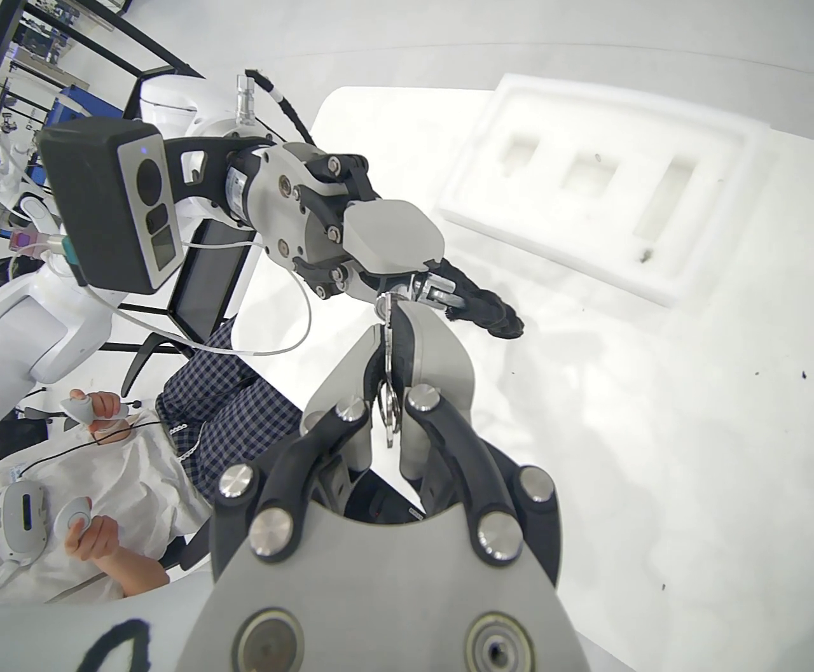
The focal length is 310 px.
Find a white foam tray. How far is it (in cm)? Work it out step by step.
Location: (610, 191)
Edges: (567, 266), (628, 91)
Span in the image = √((628 - 567)² + (266 - 91)²) = 185 px
True span ≈ 21.4 cm
Depth = focal length · true span / span in the image = 310 · 21.4 / 185 = 35.9 cm
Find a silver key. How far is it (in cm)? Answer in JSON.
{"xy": [387, 357], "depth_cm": 11.7}
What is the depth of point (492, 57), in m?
1.12
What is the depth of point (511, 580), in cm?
5.2
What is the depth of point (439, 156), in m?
0.48
